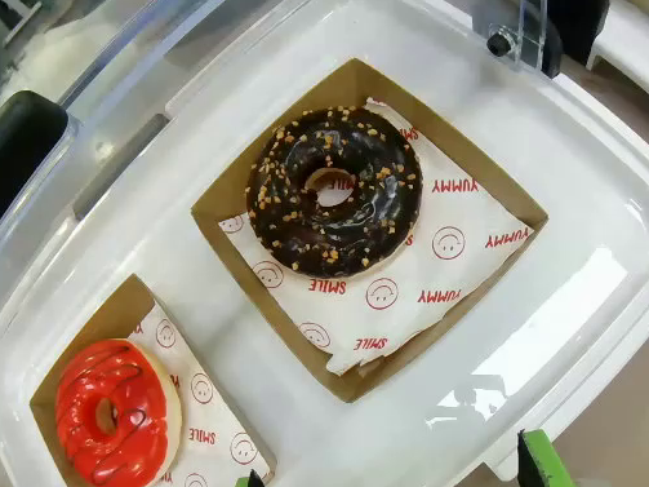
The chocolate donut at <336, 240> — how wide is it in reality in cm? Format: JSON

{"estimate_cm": 8.9}

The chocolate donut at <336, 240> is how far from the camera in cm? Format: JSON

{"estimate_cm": 22.5}

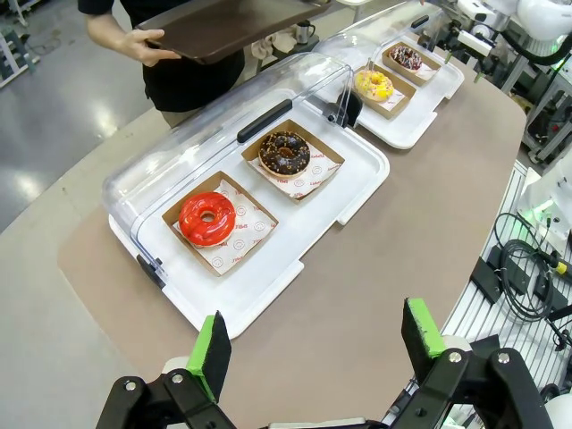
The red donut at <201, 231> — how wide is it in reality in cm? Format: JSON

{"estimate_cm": 8.8}

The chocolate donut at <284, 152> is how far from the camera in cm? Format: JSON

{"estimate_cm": 57.0}

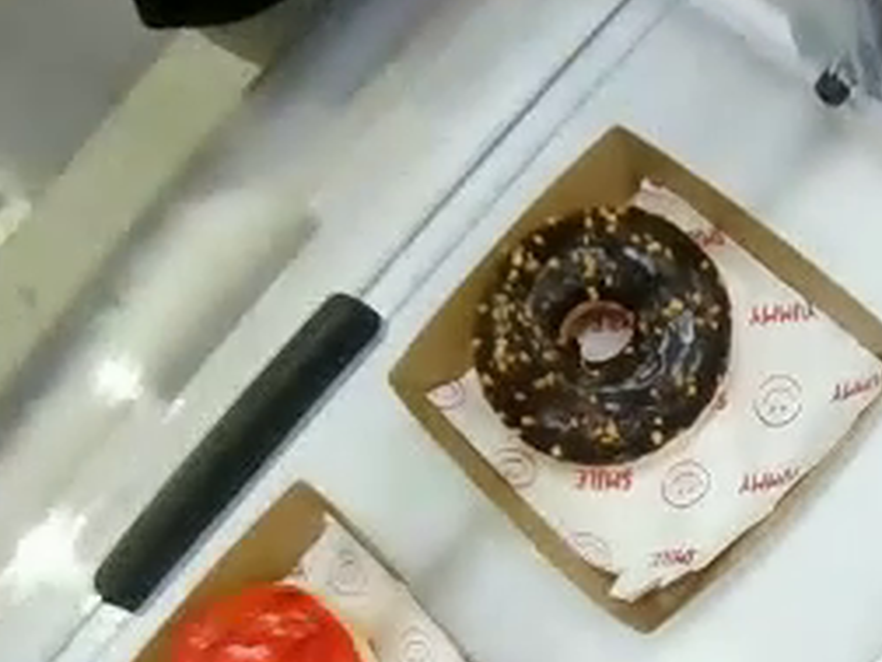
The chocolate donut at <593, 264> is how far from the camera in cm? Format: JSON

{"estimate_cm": 43.9}

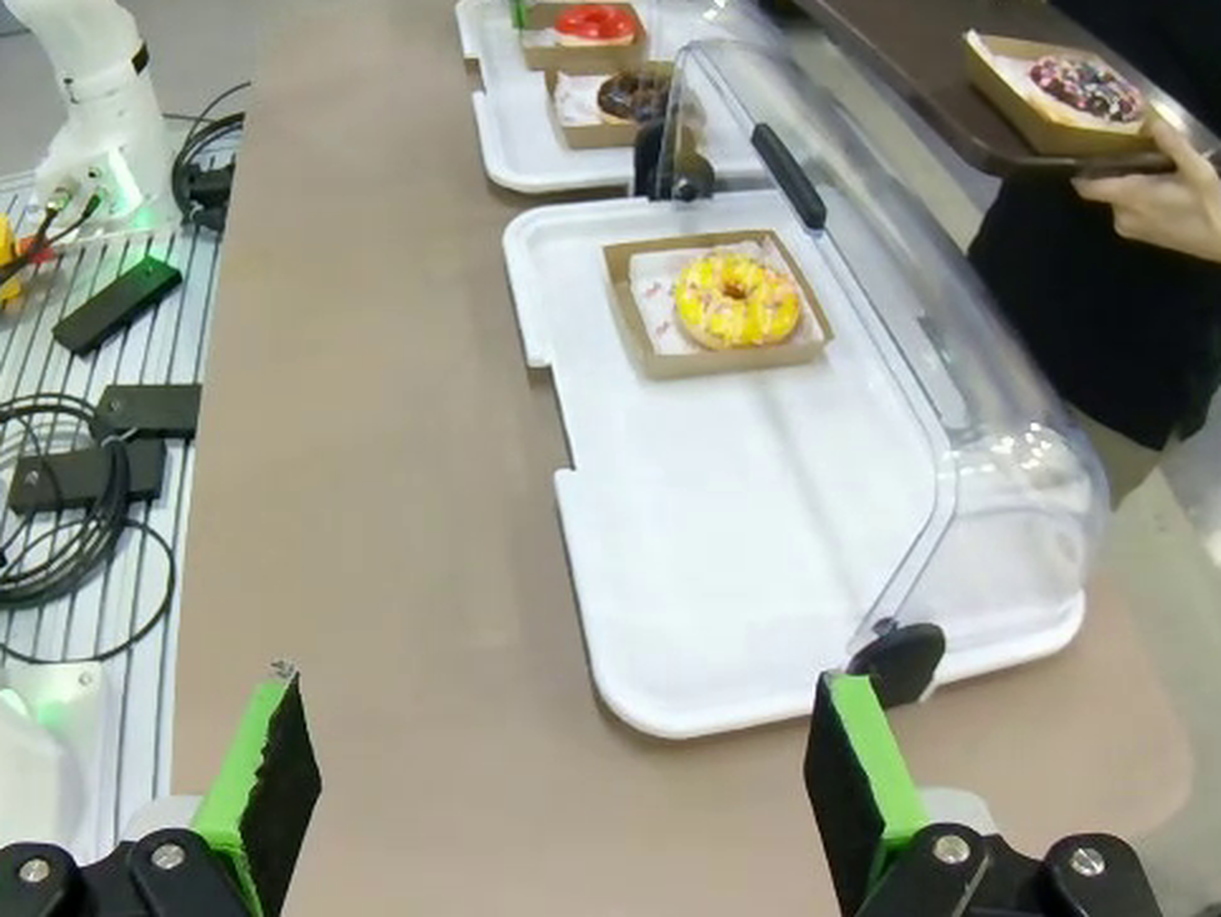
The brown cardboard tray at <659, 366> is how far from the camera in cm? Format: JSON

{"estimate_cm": 63.3}

